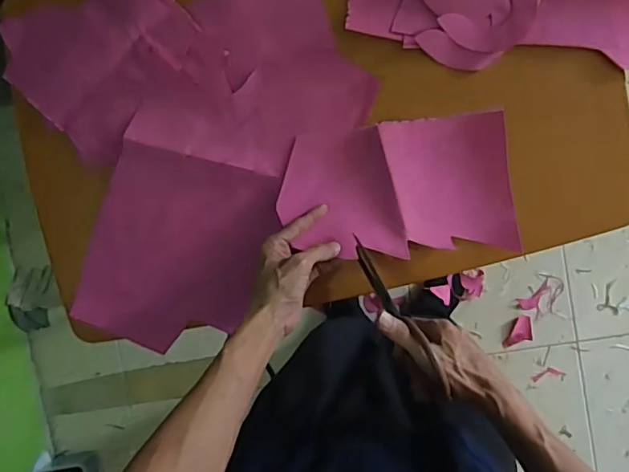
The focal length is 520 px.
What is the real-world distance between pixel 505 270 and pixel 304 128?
87.6 centimetres

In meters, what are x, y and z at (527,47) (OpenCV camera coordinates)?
(0.257, -0.227, 0.631)

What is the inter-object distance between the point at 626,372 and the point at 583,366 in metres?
0.102

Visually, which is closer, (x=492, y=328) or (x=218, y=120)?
(x=218, y=120)

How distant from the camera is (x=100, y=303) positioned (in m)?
0.650

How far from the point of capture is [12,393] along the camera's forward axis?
133.8cm

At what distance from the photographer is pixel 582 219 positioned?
63.6 cm

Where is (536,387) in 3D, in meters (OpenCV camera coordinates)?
(0.569, 0.388, 1.344)

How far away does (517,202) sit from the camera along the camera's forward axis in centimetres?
63.5

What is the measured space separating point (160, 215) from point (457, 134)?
379 millimetres

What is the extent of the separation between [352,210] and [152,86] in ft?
0.950

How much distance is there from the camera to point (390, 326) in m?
0.521

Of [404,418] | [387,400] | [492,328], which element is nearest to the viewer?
[404,418]

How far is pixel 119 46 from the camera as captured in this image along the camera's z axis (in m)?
0.639

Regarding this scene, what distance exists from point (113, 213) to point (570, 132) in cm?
57.1

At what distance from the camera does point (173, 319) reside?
2.120 ft

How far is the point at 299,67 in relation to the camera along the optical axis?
64.6cm

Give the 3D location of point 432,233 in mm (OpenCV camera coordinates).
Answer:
(143, -2, 635)

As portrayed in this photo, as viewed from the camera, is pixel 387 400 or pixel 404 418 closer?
pixel 404 418

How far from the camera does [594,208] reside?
2.084 ft

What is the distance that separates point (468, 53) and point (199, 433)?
51.6cm

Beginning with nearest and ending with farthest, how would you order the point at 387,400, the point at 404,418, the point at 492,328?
1. the point at 404,418
2. the point at 387,400
3. the point at 492,328
